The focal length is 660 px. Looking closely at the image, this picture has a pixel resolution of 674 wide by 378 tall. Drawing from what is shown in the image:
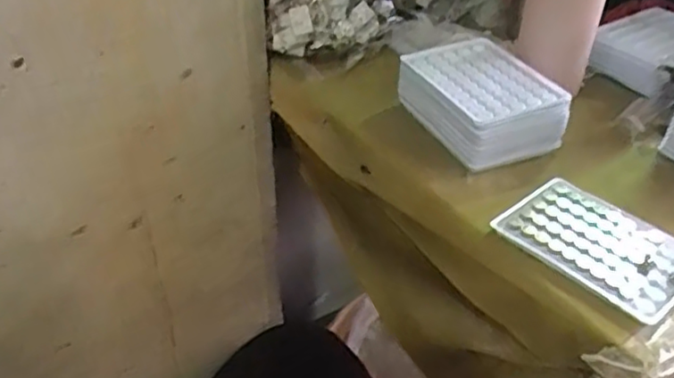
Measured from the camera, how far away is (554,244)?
1.541 feet

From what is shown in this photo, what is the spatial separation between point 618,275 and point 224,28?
42.0cm

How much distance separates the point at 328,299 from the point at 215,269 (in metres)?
0.510

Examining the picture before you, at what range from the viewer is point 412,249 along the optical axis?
571 millimetres

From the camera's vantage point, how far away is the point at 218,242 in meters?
0.761

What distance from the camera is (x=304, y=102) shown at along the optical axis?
25.82 inches

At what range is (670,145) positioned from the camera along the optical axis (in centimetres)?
56.9

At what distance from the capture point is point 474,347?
0.530 m

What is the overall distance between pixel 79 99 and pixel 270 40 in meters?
0.193

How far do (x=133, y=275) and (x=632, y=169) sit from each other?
51.3 centimetres

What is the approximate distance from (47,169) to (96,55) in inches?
4.64

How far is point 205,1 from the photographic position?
62.2cm

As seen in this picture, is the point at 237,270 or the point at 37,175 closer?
the point at 37,175

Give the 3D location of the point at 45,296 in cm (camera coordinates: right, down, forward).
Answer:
(-29.5, 10.9, 67.6)

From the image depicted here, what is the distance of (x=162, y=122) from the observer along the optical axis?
649 millimetres

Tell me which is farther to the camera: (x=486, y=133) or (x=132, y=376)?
(x=132, y=376)

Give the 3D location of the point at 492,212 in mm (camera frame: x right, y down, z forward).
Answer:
(120, 18, 507)

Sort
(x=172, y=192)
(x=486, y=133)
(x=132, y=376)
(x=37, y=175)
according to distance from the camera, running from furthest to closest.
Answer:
1. (x=132, y=376)
2. (x=172, y=192)
3. (x=37, y=175)
4. (x=486, y=133)

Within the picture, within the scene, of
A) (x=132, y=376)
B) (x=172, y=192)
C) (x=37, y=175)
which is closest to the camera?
(x=37, y=175)

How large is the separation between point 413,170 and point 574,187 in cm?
13.1

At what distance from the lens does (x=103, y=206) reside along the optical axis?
65.8 cm

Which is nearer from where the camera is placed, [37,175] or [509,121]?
[509,121]

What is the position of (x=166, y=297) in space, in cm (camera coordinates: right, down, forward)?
(-19.7, 12.5, 76.6)
